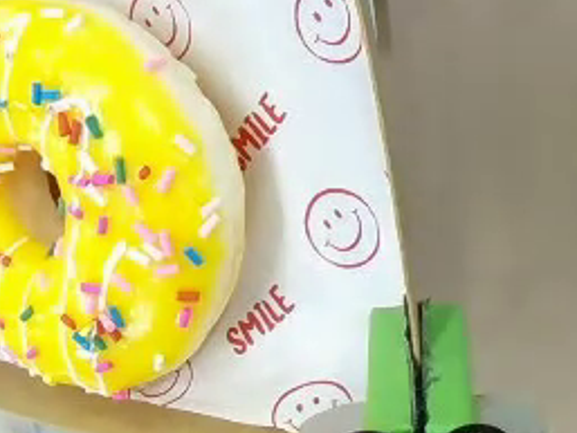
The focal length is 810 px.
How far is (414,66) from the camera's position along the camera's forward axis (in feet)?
1.519

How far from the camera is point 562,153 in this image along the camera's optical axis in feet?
1.421

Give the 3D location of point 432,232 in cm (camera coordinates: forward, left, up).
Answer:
(48.4, -8.6, -1.0)

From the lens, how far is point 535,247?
45.4 centimetres

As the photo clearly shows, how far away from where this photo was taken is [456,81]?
453mm

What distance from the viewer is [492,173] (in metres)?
0.456

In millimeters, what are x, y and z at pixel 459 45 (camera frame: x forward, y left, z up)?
(446, -96, 96)

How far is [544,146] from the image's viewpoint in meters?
0.437

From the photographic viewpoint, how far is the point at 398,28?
46.2cm

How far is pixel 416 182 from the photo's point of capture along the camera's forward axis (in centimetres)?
48.2

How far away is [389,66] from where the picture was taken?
0.471m

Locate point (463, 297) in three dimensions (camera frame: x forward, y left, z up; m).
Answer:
(0.486, -0.105, -0.050)
